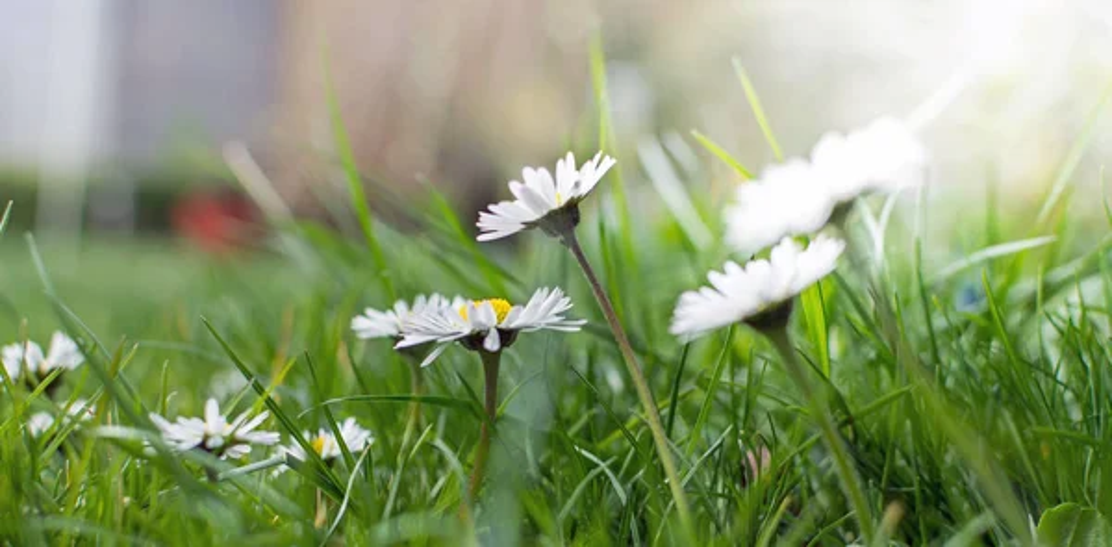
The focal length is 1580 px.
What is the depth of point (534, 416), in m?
0.224
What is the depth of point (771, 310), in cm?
18.1
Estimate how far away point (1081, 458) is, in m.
0.217
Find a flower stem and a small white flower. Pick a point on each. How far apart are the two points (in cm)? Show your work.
Flower stem: pixel (488, 421), depth ≈ 20.7 cm
Small white flower: pixel (488, 323), depth ≈ 20.0 cm
Difference in the image plane ≈ 1.3 cm
Depth difference = 20.7 − 20.0 = 0.7 cm
Distance = √(difference in the image plane² + depth difference²) = √(1.3² + 0.7²) = 1.5 cm
